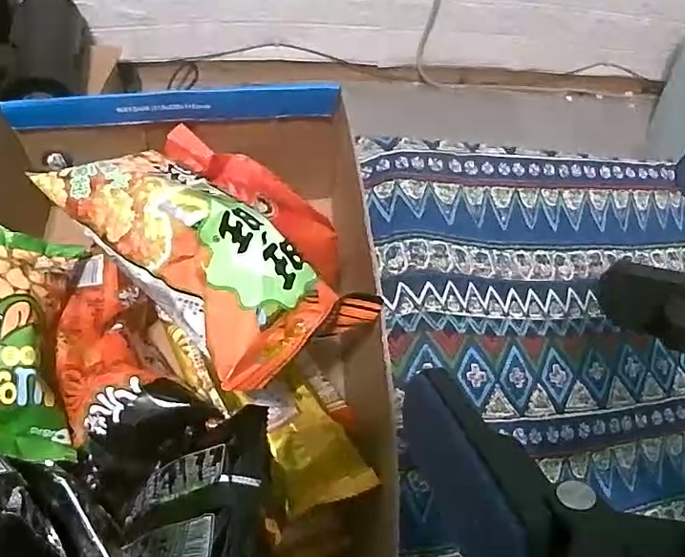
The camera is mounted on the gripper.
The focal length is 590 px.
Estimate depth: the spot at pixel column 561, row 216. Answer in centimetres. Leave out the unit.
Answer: 45.2
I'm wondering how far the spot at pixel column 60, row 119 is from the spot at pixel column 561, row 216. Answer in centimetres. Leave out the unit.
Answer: 38.2
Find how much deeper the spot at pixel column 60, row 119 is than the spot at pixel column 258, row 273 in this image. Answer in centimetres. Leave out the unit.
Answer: 10.9
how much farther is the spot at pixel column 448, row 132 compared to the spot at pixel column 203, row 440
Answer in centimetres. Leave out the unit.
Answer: 75.2
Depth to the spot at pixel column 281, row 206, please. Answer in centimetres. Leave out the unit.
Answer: 34.3
